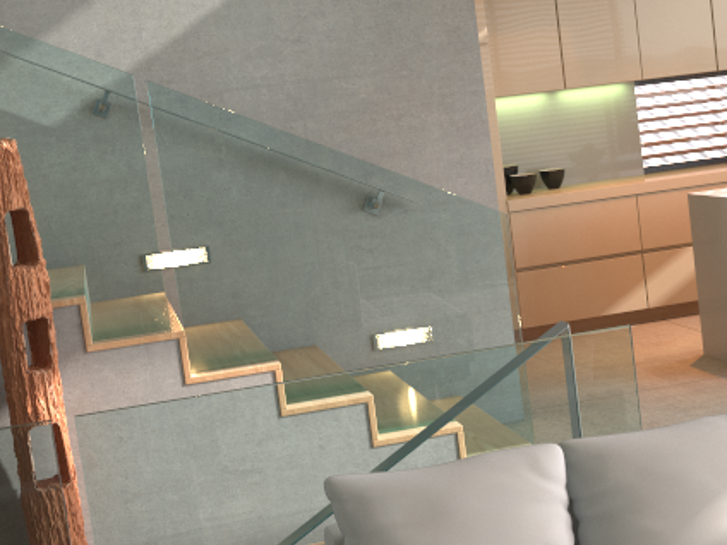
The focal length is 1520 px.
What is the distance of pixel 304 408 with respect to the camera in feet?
11.7

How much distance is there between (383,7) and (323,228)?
1.69m

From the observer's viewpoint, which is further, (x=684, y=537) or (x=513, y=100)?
(x=513, y=100)

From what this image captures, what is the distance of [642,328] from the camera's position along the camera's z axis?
30.7ft

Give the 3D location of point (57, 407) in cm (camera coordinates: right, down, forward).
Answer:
(-104, 46, 530)

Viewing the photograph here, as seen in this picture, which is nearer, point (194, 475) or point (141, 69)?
point (194, 475)

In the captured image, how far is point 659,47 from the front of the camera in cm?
960

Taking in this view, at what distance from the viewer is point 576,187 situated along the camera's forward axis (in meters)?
9.64

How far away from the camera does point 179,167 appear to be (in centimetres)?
556

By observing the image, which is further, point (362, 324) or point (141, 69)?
point (141, 69)

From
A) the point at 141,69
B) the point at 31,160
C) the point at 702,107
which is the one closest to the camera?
the point at 31,160

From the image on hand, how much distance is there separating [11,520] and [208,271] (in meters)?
2.23

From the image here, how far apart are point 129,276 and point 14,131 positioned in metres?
0.65

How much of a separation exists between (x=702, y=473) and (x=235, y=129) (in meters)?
2.96

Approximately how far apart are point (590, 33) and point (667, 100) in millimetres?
1001

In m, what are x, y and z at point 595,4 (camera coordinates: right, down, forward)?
(1.47, -1.70, 9.50)

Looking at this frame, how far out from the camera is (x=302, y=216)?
566cm

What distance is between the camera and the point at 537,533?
2.95 m

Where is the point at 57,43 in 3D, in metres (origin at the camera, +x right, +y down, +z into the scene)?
(-1.32, -0.99, 6.74)

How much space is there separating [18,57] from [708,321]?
421 centimetres

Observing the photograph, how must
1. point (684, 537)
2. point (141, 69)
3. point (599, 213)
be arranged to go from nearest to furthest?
point (684, 537) → point (141, 69) → point (599, 213)

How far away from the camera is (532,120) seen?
990 cm

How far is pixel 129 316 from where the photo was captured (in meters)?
5.58
